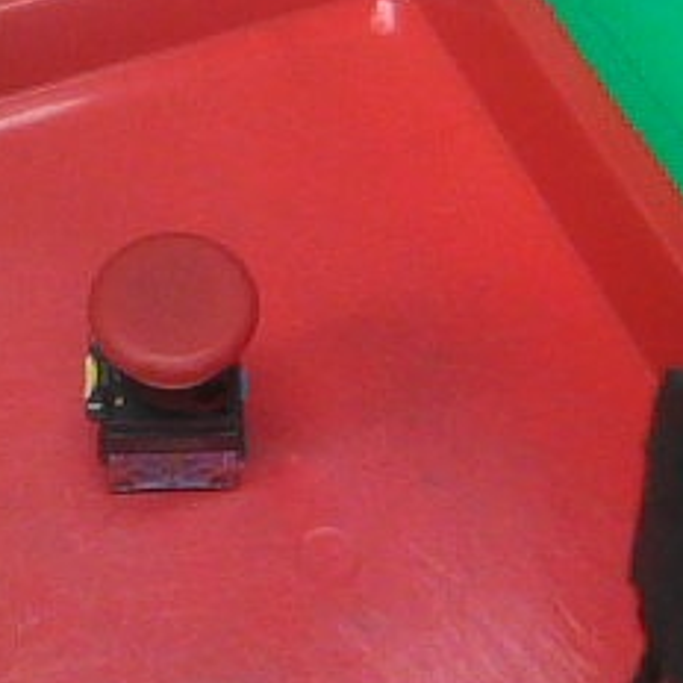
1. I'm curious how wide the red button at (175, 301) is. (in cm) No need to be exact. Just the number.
4
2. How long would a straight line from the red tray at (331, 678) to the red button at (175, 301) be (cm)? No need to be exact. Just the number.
10
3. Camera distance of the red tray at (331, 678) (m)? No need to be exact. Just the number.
0.35
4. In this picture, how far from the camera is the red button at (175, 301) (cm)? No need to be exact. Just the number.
32
